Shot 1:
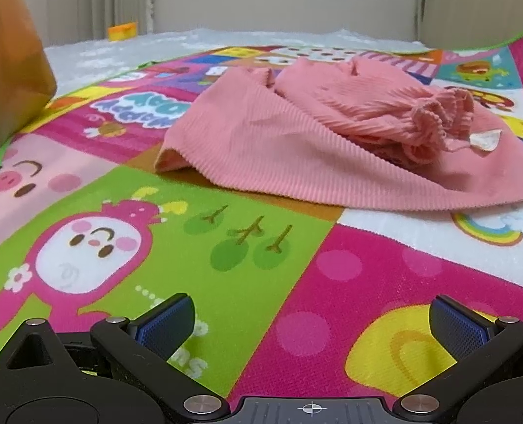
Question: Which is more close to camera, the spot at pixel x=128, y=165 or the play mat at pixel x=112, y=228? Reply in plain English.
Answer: The play mat at pixel x=112, y=228, I think.

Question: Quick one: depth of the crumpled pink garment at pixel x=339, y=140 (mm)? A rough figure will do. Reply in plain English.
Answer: 235 millimetres, roughly.

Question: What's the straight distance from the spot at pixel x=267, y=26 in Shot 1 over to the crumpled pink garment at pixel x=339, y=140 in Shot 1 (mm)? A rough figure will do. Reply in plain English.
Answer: I'd say 2200 millimetres.

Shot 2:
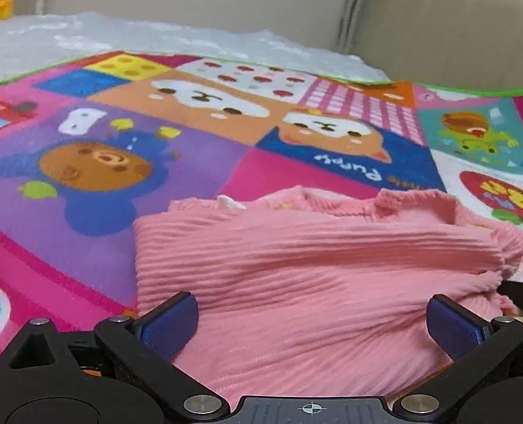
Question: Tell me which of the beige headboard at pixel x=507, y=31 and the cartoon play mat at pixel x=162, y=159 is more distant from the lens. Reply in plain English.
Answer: the beige headboard

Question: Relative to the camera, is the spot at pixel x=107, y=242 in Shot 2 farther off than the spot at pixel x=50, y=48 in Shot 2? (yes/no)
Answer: No

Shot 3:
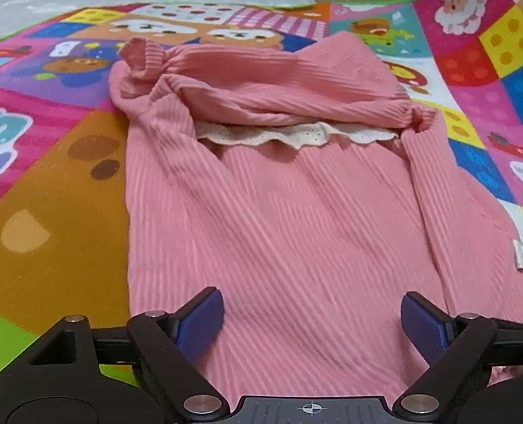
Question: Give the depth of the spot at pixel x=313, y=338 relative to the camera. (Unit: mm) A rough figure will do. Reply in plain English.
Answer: It's about 130 millimetres away.

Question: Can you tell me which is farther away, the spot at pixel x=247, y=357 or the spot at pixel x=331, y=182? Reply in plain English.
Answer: The spot at pixel x=331, y=182, I'd say.

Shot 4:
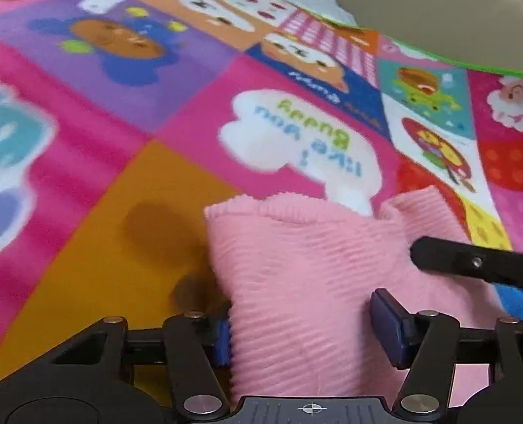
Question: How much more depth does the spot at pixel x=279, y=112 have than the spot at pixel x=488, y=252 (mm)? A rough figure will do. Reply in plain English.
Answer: About 146 millimetres.

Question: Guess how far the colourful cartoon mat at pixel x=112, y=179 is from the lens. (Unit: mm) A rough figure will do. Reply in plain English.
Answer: 169 millimetres, roughly.

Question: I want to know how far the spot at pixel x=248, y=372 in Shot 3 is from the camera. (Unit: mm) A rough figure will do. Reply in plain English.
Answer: Maybe 122 millimetres.

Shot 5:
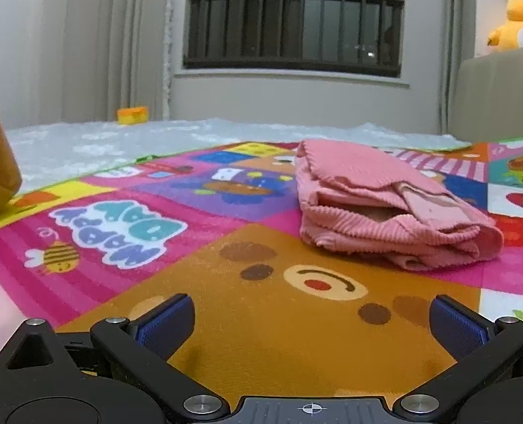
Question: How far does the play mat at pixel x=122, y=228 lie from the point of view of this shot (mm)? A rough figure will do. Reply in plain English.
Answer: It's roughly 309 millimetres from the lens.

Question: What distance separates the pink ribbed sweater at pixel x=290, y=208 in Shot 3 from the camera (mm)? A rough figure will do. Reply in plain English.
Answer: About 209 millimetres.

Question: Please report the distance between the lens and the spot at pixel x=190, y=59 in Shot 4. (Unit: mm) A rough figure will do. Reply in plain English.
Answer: 288 millimetres.

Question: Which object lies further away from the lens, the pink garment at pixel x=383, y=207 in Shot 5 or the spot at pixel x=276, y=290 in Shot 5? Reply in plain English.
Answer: The pink garment at pixel x=383, y=207 in Shot 5, it's more distant.

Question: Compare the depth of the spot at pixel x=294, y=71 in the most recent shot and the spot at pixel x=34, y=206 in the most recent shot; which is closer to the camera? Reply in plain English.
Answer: It's the spot at pixel x=34, y=206 in the most recent shot.

